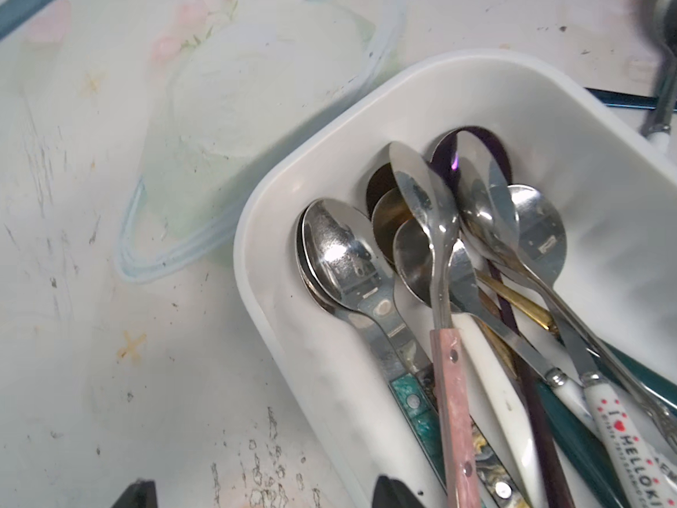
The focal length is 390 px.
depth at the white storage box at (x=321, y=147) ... 19.5 centimetres
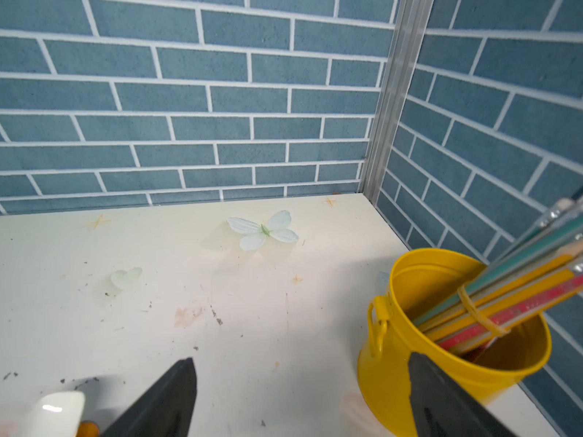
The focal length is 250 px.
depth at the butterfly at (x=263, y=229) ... 39.7 centimetres
